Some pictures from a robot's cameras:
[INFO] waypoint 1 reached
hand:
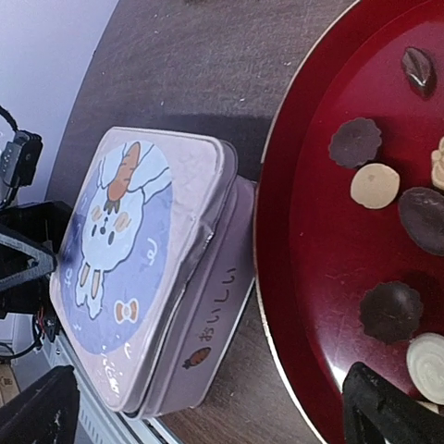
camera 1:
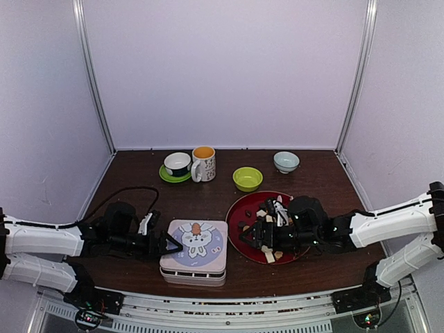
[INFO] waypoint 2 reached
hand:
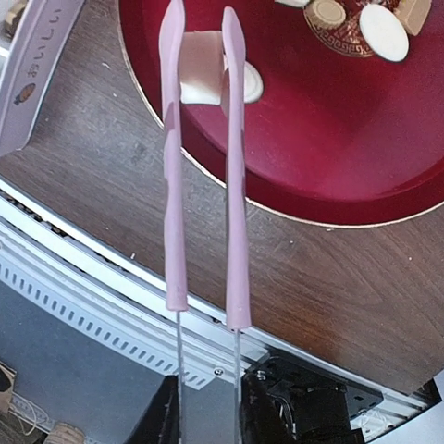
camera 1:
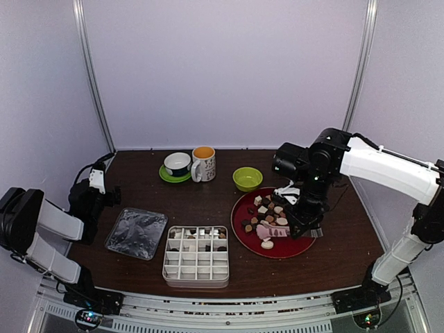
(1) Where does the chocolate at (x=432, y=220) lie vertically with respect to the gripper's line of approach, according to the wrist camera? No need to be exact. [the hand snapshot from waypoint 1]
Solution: up by 0.04 meters
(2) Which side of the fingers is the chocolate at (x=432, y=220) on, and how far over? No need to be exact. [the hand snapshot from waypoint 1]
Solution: right by 0.10 meters
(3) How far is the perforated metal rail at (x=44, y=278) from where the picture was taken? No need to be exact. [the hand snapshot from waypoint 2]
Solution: 0.29 meters
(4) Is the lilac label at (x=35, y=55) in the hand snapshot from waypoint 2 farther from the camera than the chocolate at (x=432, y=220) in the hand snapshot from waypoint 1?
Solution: yes
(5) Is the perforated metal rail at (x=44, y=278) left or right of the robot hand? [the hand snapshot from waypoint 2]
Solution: left
